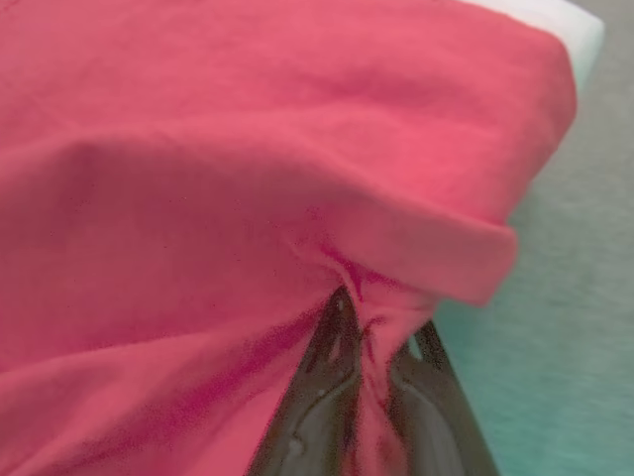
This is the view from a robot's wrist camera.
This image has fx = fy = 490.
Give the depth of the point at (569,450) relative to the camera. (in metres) 0.111 m.
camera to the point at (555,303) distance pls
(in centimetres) 12.9 cm.
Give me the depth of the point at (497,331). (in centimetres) 12.6 cm.
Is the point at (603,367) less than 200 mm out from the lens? Yes.
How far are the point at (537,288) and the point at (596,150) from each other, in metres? 0.058 m.
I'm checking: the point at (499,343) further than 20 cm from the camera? No.
